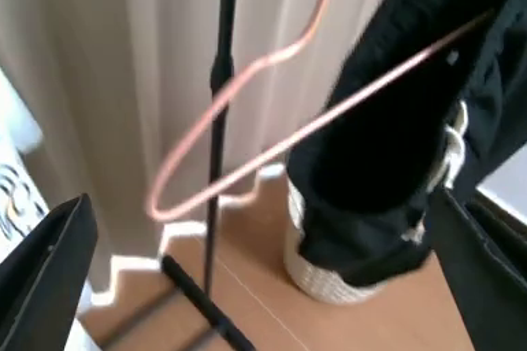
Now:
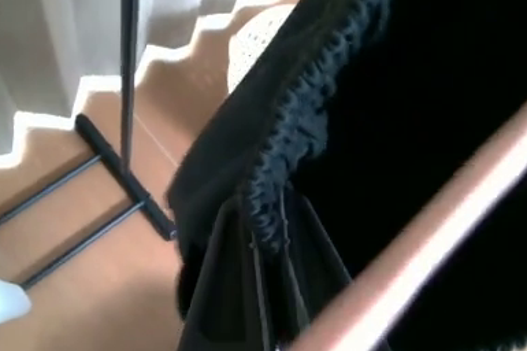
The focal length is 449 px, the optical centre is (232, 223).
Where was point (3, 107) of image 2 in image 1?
[105, 253]
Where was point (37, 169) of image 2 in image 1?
[129, 304]
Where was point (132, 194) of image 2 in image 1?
[212, 319]
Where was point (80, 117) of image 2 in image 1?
[166, 257]
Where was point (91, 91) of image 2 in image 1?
[173, 236]
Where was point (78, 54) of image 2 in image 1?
[164, 206]
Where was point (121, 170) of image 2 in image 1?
[201, 300]
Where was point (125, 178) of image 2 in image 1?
[205, 307]
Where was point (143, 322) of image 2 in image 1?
out of view
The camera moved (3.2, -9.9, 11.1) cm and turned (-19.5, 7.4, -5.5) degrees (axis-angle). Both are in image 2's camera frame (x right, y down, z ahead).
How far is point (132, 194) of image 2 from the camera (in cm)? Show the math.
Same point in image 1: (212, 319)
Lens distortion: small
With the camera's turn undone = (212, 319) rotated by (19.5, -7.4, 5.5) degrees = (152, 160)
Parallax in y = 160 − 194 = -34 px
Pixels from centre = 160 − 223 = -63 px
Depth = (focal length × move down − pixels from centre × move ahead) / parallax = (449 × (-9.9) − (-63) × 11.1) / (-34) = (-4445.1 − (-699.3)) / (-34) = -3745.8 / (-34) = 110.2 cm
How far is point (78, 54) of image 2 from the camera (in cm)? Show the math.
Same point in image 1: (164, 206)
Lens distortion: small
With the camera's turn undone = (164, 206) rotated by (19.5, -7.4, 5.5) degrees = (105, 31)
Parallax in x = 105 − 78 = 27 px
Pixels from centre = 105 − 232 = -127 px
Depth = (focal length × move right − pixels from centre × move ahead) / parallax = (449 × 3.2 − (-127) × 11.1) / 27 = (1436.8 − (-1409.7)) / 27 = 2846.5 / 27 = 105.4 cm
